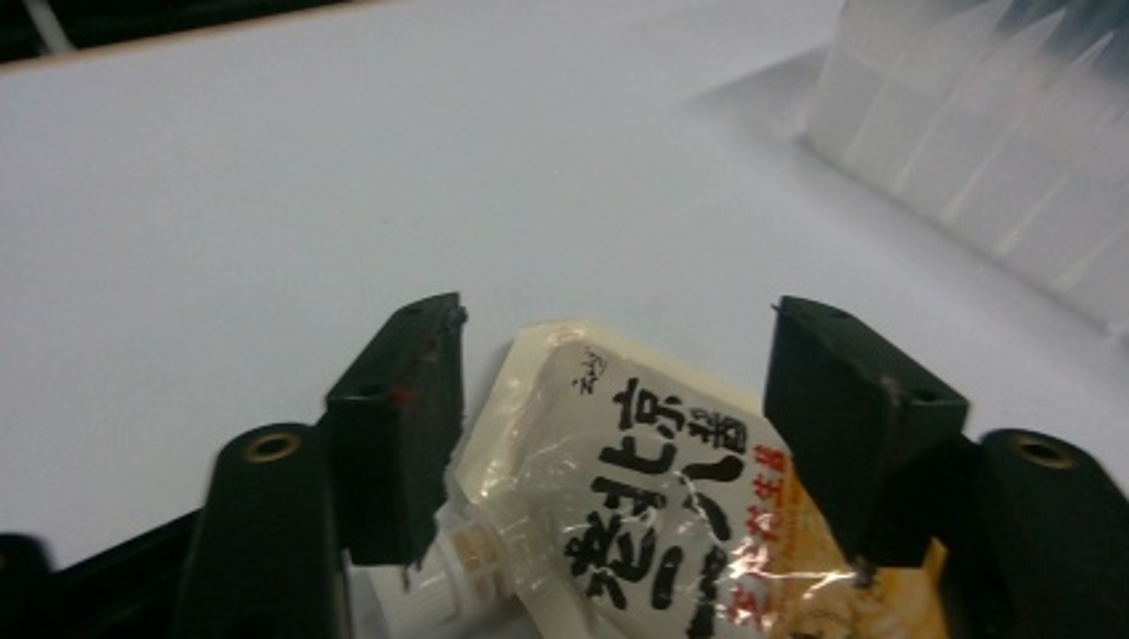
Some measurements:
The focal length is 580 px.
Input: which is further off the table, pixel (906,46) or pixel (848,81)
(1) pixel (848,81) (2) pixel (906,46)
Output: 2
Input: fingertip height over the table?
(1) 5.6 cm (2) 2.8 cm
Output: 1
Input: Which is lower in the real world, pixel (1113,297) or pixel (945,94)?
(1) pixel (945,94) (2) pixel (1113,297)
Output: 2
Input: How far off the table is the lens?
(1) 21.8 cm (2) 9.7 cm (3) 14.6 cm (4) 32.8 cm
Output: 3
